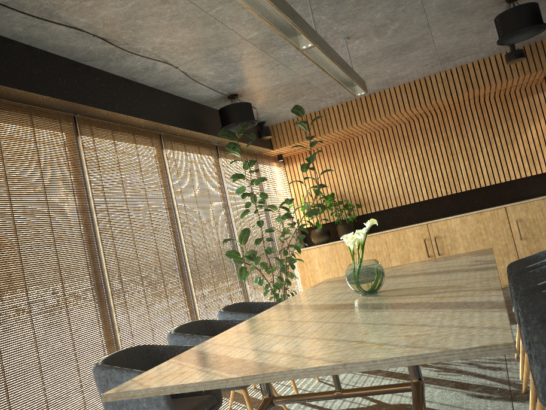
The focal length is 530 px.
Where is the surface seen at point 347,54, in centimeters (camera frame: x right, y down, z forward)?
(90, -182, 642)

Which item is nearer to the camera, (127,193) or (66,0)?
(66,0)

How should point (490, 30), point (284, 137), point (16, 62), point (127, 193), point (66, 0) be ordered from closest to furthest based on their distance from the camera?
point (66, 0) < point (16, 62) < point (127, 193) < point (490, 30) < point (284, 137)

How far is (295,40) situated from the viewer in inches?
155

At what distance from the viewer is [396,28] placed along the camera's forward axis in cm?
593

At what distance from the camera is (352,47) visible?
6225 millimetres

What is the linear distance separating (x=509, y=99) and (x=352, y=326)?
748 centimetres

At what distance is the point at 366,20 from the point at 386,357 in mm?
4307

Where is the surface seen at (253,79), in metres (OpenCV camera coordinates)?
(-0.24, -1.55, 6.58)

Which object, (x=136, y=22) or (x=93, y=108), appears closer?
(x=136, y=22)

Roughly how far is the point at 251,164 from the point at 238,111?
31.7 inches

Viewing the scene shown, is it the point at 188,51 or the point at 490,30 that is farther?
the point at 490,30

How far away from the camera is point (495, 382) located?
4.25 metres

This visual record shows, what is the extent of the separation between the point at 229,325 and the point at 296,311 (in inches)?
40.9

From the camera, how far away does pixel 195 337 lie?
4182mm

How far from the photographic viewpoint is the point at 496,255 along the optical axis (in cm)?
848

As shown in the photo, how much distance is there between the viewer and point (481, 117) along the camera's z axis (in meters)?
9.10

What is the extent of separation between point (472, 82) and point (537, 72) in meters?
0.89

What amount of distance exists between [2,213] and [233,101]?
3.69 metres

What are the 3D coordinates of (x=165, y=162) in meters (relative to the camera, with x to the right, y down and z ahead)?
(-1.30, -0.52, 6.43)

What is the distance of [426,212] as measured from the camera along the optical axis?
9640mm

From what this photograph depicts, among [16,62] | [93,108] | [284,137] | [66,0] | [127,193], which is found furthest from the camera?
[284,137]

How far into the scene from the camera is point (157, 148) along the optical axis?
6282mm
